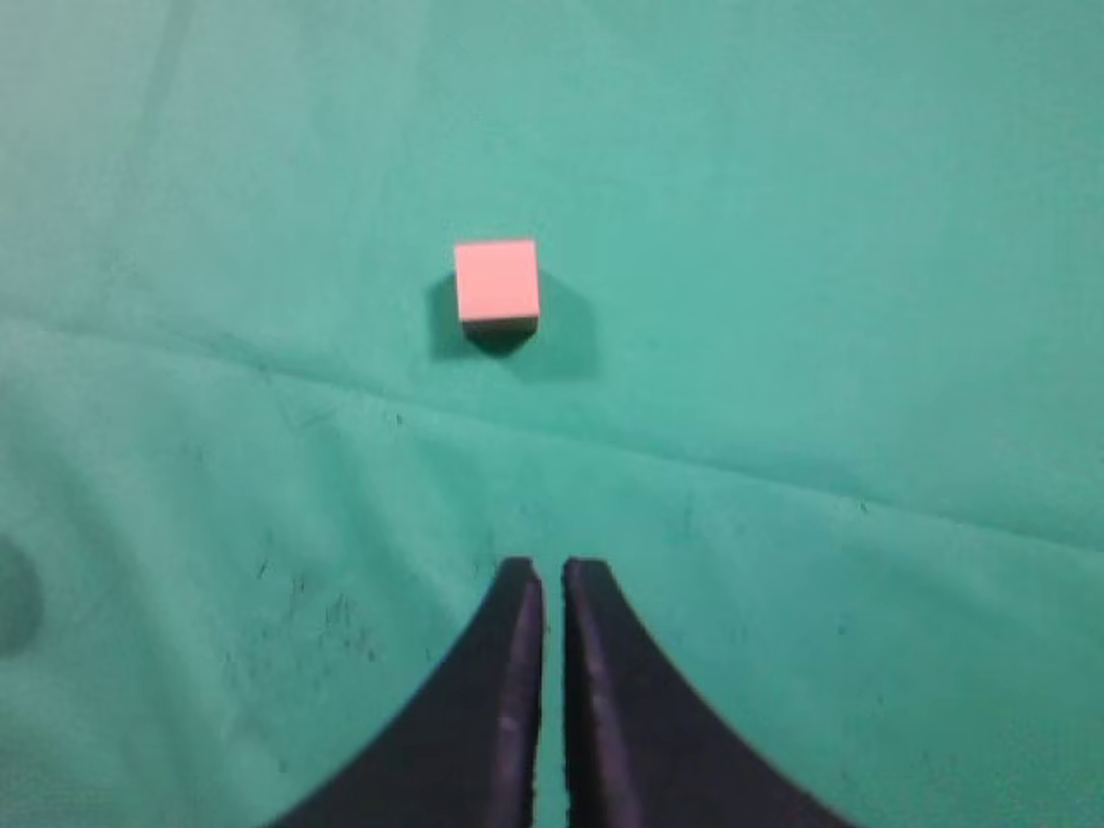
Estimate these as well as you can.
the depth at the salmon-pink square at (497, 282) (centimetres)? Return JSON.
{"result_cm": 32.3}
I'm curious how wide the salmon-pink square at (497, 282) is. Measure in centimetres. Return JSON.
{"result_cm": 3.0}
